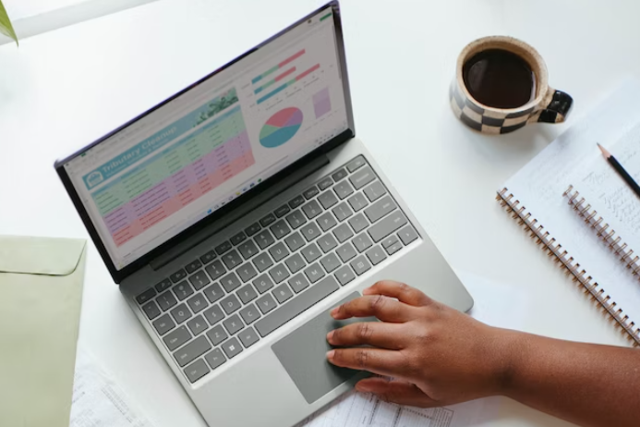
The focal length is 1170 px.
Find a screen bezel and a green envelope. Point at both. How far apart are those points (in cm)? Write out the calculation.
Screen bezel: pixel (240, 199), depth: about 112.2 cm
Green envelope: pixel (21, 347), depth: about 109.9 cm
Gap in the image plane: about 24.9 cm
Depth gap = 112.2 - 109.9 = 2.3 cm
Total distance = sqrt(gap in the image plane^2 + depth gap^2) = sqrt(24.9^2 + 2.3^2) = 25.0 cm
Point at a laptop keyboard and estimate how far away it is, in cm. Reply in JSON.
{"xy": [277, 269], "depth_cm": 111.7}
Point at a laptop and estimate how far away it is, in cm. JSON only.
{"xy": [251, 229], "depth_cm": 112.5}
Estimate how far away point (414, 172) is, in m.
1.18
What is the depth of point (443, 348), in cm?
108.1
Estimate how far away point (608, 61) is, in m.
1.22
